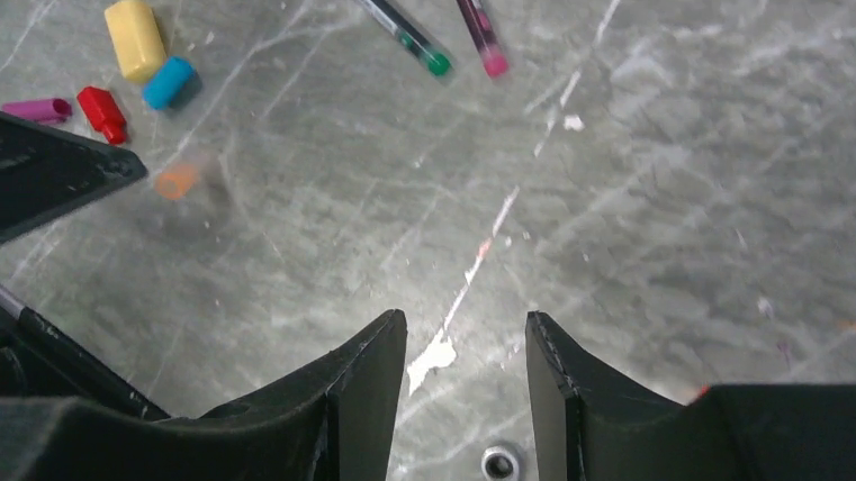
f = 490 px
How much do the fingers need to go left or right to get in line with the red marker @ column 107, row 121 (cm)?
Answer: left by 21cm
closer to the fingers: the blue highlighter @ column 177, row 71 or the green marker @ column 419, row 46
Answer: the green marker
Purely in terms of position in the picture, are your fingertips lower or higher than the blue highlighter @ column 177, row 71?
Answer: lower
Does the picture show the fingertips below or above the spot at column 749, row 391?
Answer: above
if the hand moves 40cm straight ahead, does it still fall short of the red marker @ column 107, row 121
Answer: no
